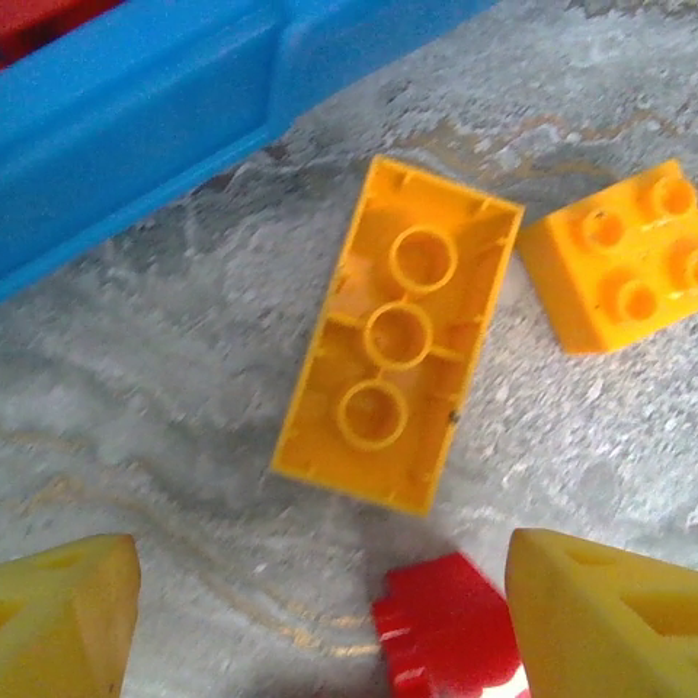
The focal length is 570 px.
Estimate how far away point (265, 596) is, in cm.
13.0
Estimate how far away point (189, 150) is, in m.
0.098
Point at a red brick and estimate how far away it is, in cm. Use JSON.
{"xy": [451, 626], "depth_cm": 10.5}
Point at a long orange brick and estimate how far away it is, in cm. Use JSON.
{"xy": [399, 332], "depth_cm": 11.4}
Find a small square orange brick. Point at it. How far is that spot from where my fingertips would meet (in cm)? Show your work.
Where the fingertips would meet: at (320, 564), depth ≈ 9.3 cm
Small square orange brick: at (626, 277), depth ≈ 11.5 cm
Forward = object depth − fingertip depth = 11.5 − 9.3 = 2.2 cm
Right of the fingertips ≈ 6.2 cm
Down from the fingertips ≈ -5.0 cm
Straight-line distance = √(forward² + right² + down²) = √(2.2² + 6.2² + (-5.0)²) = 8.3 cm
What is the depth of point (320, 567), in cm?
13.1
